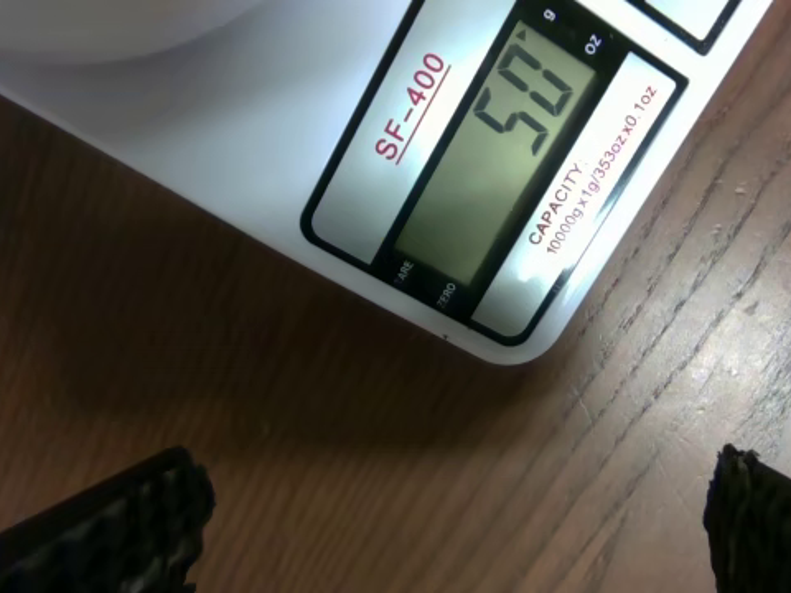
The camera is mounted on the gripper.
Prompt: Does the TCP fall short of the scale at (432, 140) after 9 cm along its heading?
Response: no

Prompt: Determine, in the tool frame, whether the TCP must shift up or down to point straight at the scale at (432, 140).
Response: In the gripper's frame, pointing straight at the scale at (432, 140) requires the gripper to move up.

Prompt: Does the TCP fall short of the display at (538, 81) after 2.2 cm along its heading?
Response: yes

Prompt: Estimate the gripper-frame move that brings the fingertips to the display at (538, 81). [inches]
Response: It's 0.6 in right, 2.5 in up and 1.9 in forward.

